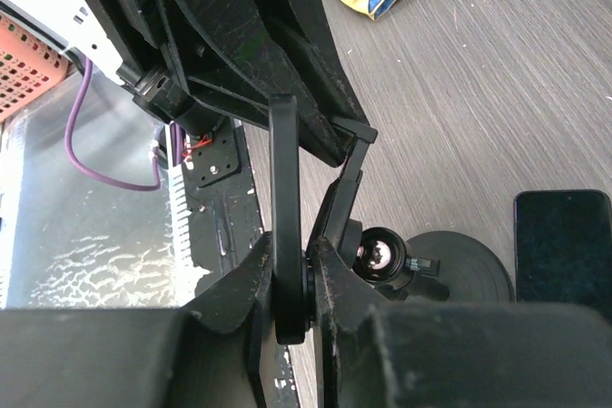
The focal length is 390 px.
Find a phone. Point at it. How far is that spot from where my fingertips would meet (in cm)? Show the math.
Where the fingertips would meet: at (294, 242), depth: about 14.9 cm
Phone: at (282, 173), depth: about 10.3 cm
Ahead = object depth - fingertip depth = 10.3 - 14.9 = -4.6 cm
Right of the fingertips: about -0.2 cm
Down from the fingertips: about -2.4 cm
Total distance = sqrt(ahead^2 + right^2 + down^2) = sqrt((-4.6)^2 + (-0.2)^2 + (-2.4)^2) = 5.2 cm
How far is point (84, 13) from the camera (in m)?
0.38
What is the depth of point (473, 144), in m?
0.40
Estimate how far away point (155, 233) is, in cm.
53.2
